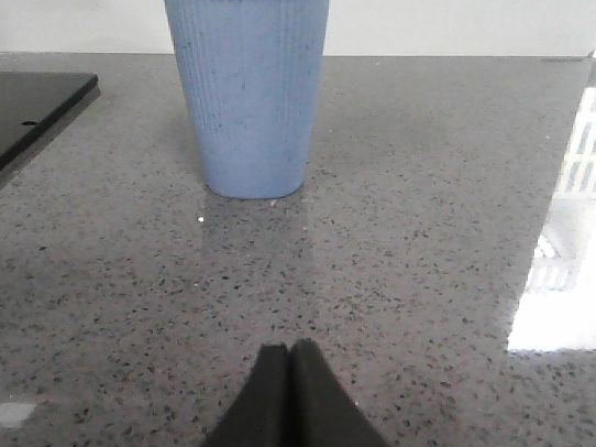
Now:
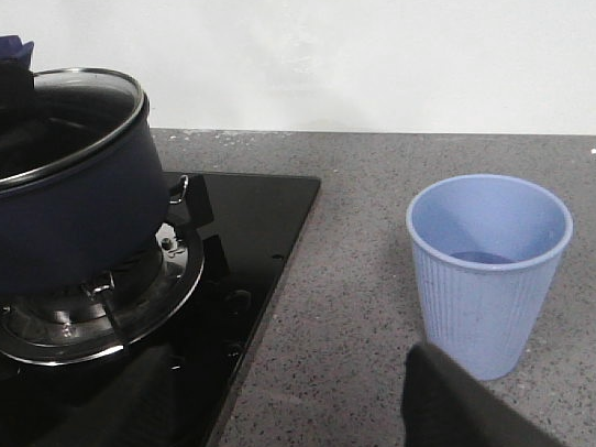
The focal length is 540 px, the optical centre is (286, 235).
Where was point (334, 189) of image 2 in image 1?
[114, 86]
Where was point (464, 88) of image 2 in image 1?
hidden
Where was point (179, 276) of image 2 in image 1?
out of view
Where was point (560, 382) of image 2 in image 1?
[344, 195]
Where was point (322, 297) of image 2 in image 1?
[83, 156]
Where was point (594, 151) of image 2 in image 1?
[377, 63]
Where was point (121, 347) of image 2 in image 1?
out of view
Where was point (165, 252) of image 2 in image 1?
out of view
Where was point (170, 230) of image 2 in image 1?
out of view
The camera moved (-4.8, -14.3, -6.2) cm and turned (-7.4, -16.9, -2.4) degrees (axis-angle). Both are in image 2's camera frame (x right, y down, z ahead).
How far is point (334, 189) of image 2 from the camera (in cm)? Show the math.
In image 1: (114, 86)
Lens distortion: small
Without the rotation = (114, 86) rotated by (7.4, 16.9, 2.4) degrees = (283, 13)
Parallax in y = 13 - 189 = -176 px
Pixels from centre = 13 - 235 = -222 px
Depth = (focal length * move down - pixels from centre * move ahead) / parallax = (540 * (-14.3) - (-222) * (-6.2)) / (-176) = (-7722 - 1376.4) / (-176) = -9098.4 / (-176) = 51.7 cm
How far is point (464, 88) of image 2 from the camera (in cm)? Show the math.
In image 1: hidden, so can't triangulate
Depth: about 53.9 cm
